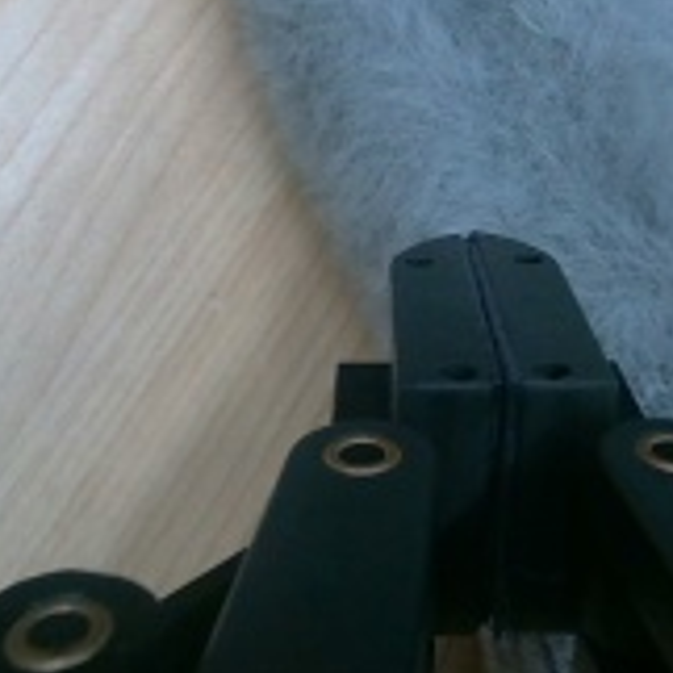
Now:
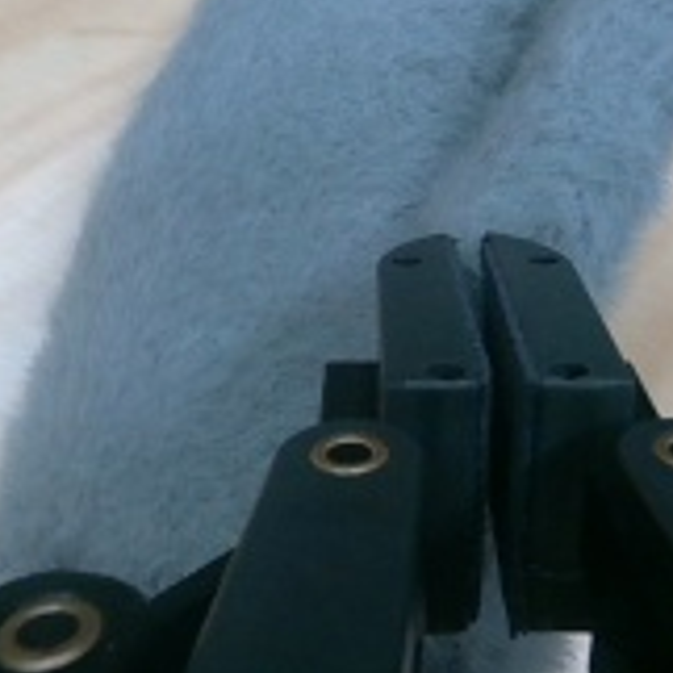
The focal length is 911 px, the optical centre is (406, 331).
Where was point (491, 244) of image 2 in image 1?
moved
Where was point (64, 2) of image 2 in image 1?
out of view
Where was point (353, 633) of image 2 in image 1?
on the gripper
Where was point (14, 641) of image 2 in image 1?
on the gripper
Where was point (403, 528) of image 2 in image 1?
on the gripper
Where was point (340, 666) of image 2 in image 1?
on the gripper
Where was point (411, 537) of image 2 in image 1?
on the gripper
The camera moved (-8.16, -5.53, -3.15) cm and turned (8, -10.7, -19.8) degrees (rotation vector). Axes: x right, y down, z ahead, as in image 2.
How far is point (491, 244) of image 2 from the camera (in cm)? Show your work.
In image 1: it moved, so can't triangulate
Depth by eye ~ 12.4 cm
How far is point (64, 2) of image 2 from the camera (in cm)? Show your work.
In image 1: out of view, so can't triangulate
Depth by eye ~ 19.4 cm
